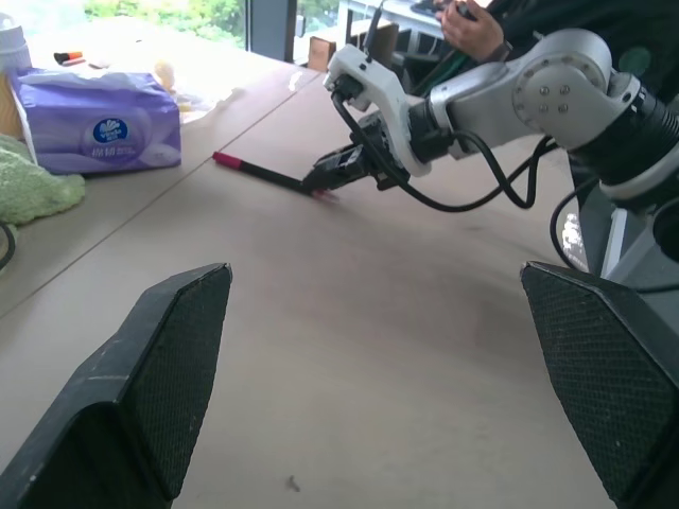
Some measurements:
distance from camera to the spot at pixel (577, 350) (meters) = 0.078
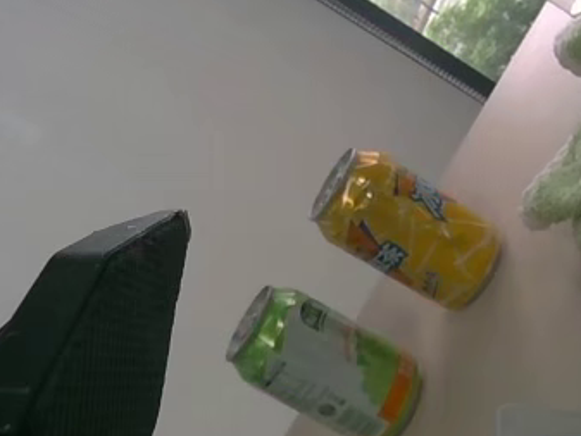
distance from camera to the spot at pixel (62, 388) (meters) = 0.066
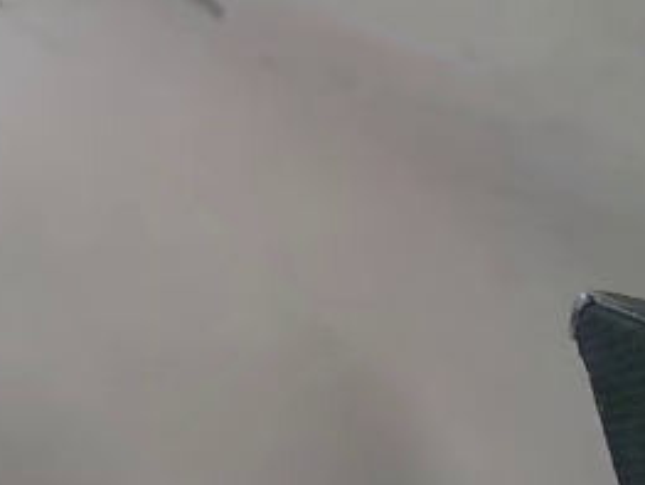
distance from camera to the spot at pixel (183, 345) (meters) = 0.127
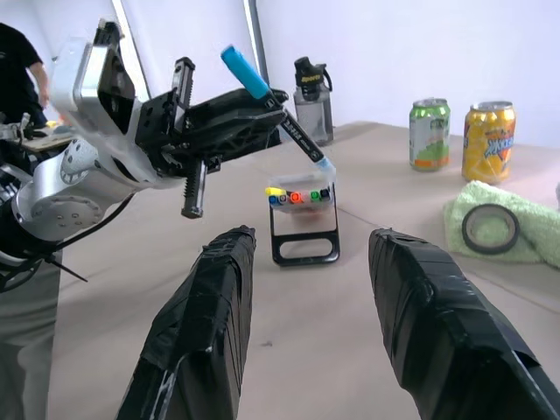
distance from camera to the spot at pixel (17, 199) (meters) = 0.299
